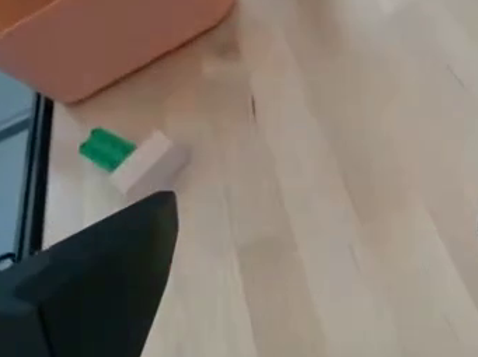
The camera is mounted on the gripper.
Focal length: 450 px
Would the test x > width / 2 evaluate to true for the green block located at (105, 147)?

no

Once the photo is flipped left to right, which side of the frame holds the orange bin located at (93, 14), left or right?

right

